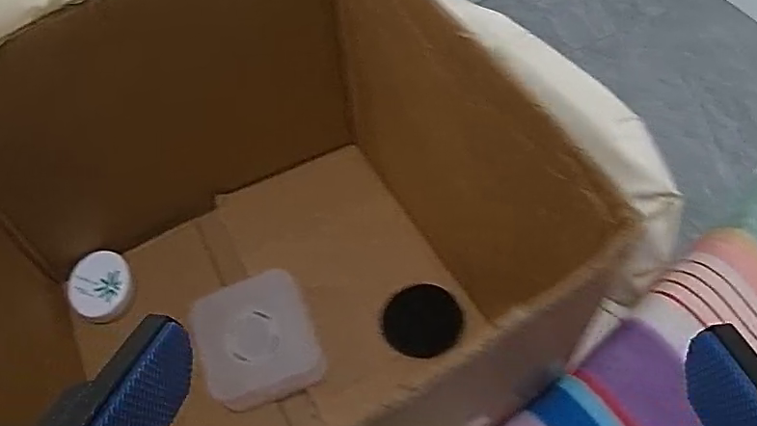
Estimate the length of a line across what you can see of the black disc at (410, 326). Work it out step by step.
True span ≈ 5.6 cm
Edge pixels: (384, 341), (457, 302)
Span in pixels = sqrt((457 - 384)^2 + (341 - 302)^2) = 83 px
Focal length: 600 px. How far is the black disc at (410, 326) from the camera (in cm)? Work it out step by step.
Distance from the camera = focal length * true span / span in pixels = 600 * 5.6 / 83 = 40.5 cm
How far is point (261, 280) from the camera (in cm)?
37.5
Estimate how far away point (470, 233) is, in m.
0.354
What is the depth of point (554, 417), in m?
0.304
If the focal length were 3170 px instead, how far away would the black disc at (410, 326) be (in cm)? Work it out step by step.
Distance from the camera = focal length * true span / span in pixels = 3170 * 5.6 / 83 = 213.9 cm
